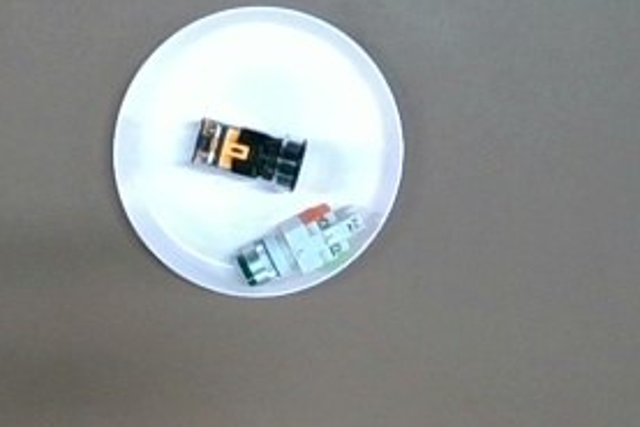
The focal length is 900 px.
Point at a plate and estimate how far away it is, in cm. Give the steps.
Position in the image: (271, 70)
Opposite edges: (114, 152), (403, 152)
Apparent size = 403 − 114 = 289 px
True size ≈ 18.5 cm
Depth = focal length × true size / apparent size = 900 × 18.5 / 289 = 57.6 cm
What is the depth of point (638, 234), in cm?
59.7
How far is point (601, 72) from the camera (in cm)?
57.8
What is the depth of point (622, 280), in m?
0.603
